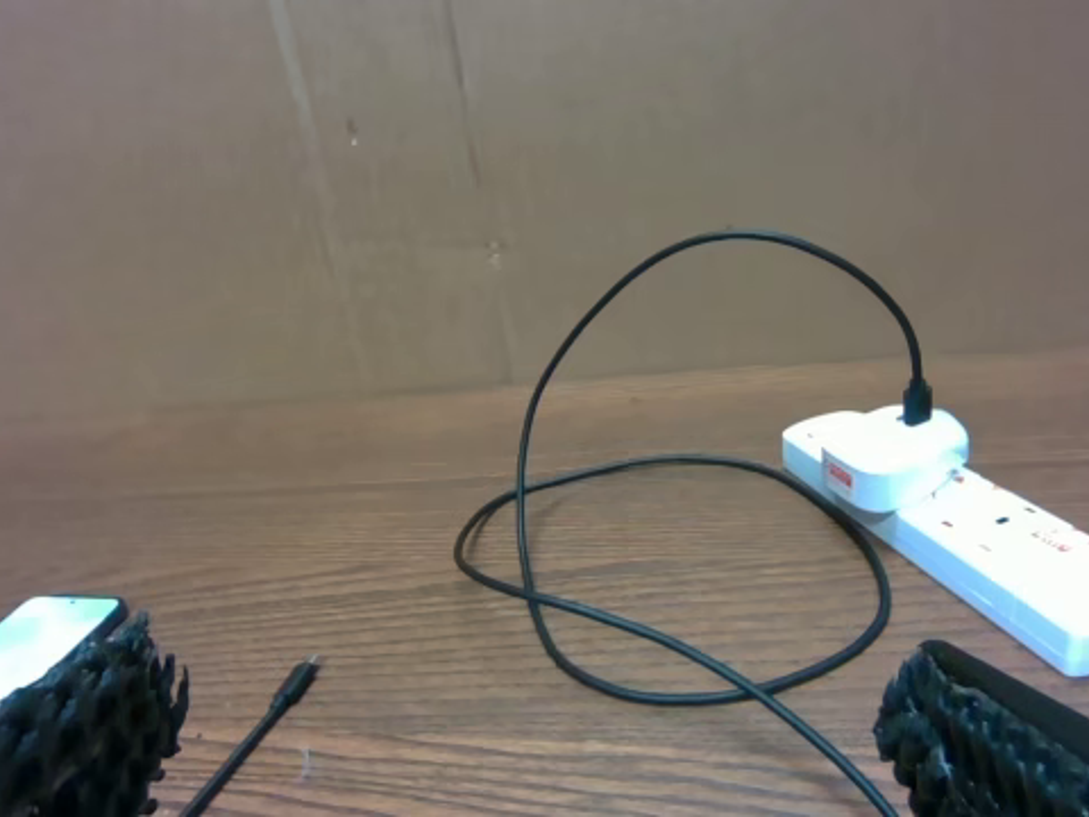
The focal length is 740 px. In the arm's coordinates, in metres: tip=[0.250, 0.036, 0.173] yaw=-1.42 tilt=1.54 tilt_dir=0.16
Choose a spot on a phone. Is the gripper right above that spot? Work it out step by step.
Phone: at (53, 622)
Where the gripper would land: below the picture
Gap right in the picture ≈ -0.320 m
Gap up in the picture ≈ 0.254 m
Picture right, in the arm's axes = (cos(yaw), sin(yaw)) = (cos(-1.42), sin(-1.42)) = (0.150, -0.989)
Picture up, in the arm's axes = (-sin(yaw), cos(yaw)) = (0.989, 0.150)
Move = gap right × picture right + gap up × picture up = -0.320 × (0.150, -0.989) + 0.254 × (0.989, 0.150) = (0.203, 0.355) m
Target = tip + move = (0.250, 0.036) + (0.203, 0.355) = (0.453, 0.391) m
Distance to move = √(0.203² + 0.355²) = 0.409 m
Lined up (within 0.02 m)? 0.409 ≥ 0.02, so no
